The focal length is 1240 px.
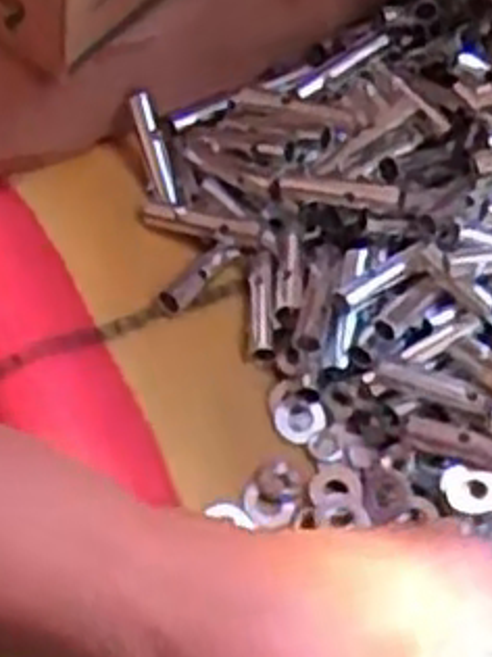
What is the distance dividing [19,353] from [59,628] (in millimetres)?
144

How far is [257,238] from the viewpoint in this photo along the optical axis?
0.446 meters

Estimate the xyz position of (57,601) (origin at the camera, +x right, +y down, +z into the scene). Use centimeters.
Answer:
(-4.4, 6.3, 28.6)

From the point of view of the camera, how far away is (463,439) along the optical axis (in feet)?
1.316

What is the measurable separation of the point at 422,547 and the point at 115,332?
0.155 meters

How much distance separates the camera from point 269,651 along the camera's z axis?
28.3 centimetres

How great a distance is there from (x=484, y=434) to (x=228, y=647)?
14.5 centimetres

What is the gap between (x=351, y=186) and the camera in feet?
1.408

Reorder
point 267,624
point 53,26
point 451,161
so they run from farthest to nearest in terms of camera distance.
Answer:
point 451,161 > point 53,26 > point 267,624

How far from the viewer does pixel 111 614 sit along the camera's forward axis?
0.285m

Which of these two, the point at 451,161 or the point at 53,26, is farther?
the point at 451,161

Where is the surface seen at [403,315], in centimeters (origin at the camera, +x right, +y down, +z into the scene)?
(5.2, -0.4, 42.2)

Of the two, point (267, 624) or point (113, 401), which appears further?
point (113, 401)

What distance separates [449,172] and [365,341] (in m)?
0.082

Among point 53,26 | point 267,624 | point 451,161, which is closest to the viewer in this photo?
point 267,624

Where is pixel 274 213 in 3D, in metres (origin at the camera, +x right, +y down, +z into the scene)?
(0.010, -0.043, 0.461)

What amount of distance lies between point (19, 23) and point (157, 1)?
56 millimetres

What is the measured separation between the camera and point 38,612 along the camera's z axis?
287mm

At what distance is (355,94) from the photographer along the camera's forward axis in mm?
479

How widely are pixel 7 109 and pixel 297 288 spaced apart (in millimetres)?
120

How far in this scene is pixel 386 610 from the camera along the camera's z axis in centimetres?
29.7

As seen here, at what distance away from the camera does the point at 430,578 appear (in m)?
0.305
